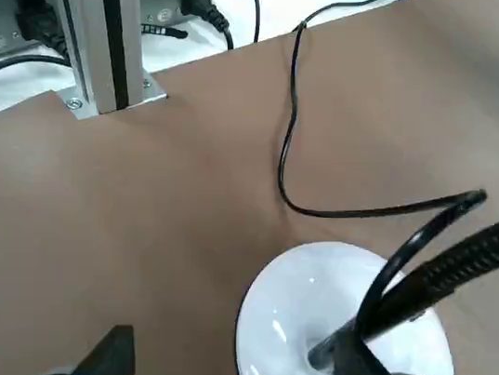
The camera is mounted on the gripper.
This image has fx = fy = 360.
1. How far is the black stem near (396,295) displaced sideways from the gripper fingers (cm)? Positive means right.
5.5
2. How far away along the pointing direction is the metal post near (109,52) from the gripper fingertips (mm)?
105
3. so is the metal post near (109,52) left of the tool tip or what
Yes.
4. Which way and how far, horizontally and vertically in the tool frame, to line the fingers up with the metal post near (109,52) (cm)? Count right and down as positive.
(-9.5, -14.9)
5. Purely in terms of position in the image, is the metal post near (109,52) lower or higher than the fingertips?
Higher.
